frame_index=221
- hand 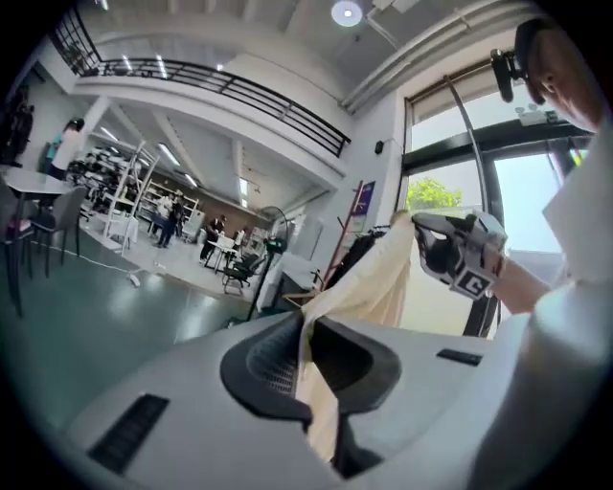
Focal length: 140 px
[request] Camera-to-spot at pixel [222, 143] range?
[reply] 8.1 ft.
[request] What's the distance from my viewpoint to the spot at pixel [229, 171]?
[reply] 11.8 ft.
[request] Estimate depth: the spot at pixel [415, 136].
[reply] 5.2 ft.
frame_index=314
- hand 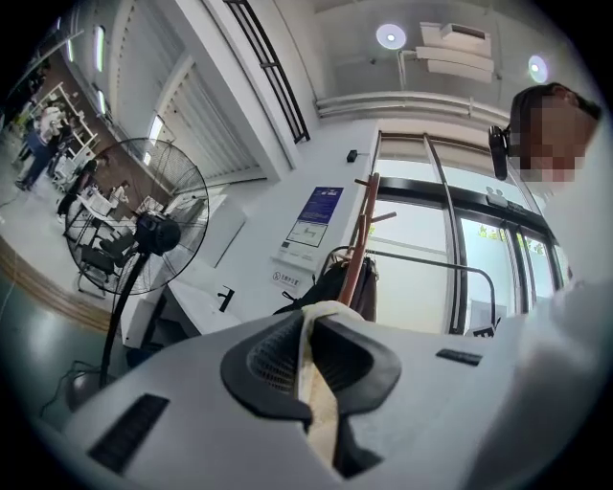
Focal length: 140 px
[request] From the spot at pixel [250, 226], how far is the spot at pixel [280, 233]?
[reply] 1.4 ft.
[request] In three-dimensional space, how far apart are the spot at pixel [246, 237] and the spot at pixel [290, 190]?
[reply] 2.3 ft.
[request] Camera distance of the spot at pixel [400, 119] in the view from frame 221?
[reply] 5.3 ft.
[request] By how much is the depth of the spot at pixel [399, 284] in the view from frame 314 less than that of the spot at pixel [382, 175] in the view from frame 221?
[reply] 1.6 ft.
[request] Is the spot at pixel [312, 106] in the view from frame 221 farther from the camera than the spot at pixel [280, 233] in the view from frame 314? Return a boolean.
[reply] True
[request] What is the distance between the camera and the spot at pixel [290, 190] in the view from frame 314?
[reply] 5.2 ft.
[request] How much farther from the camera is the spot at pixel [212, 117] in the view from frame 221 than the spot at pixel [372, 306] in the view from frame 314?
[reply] 3.5 ft.
